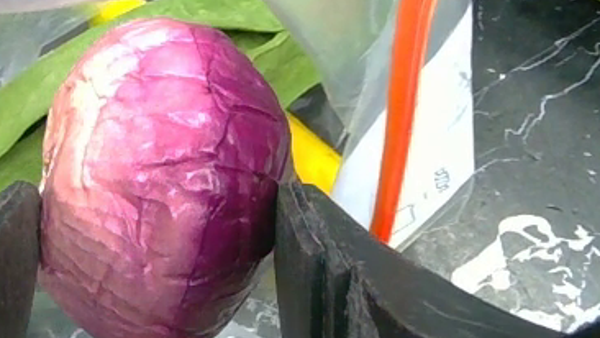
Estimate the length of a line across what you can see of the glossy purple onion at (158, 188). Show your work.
Actual size ≈ 4.5 cm
Opposite edges: (43, 181), (274, 196)
Size in pixels = √((274 − 43)² + (196 − 181)²) = 231 px
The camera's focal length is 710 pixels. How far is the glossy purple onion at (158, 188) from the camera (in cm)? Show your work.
Depth = focal length × actual size ÷ size in pixels = 710 × 4.5 ÷ 231 = 13.8 cm
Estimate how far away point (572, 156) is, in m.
0.301
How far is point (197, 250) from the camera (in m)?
0.129
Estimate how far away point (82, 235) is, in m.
0.132
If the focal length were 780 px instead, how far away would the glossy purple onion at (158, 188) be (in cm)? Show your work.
Depth = focal length × actual size ÷ size in pixels = 780 × 4.5 ÷ 231 = 15.2 cm
